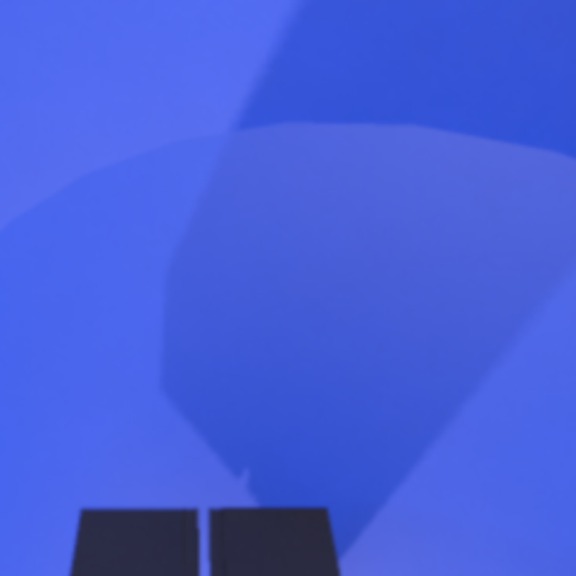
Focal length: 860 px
How far back from the lens is the plate at (224,174), in centimeters? Tell me briefly.
=> I'd estimate 10 cm.
What's the depth to the surface at (358,179), in centimeters? Tell me briefly.
=> It's 9 cm away.
How far is the surface at (170,48) from me, looking through this camera, in centimeters? Tell me briefly.
=> Looks like 9 cm.
How far is it from the plate at (224,174) over to the surface at (124,341), in centimeters? Tell me briefly.
=> Roughly 3 cm.
How much farther from the camera is the surface at (27,562) than the surface at (239,296), in centimeters? Tell me briefly.
=> 3 cm farther.
How far from the camera would you say the surface at (124,341) is, in centimeters? Tell me briefly.
=> 11 cm or so.
Could you estimate how far the surface at (27,405) is from the camera, in centimeters? Tell me briefly.
=> That's 12 cm.
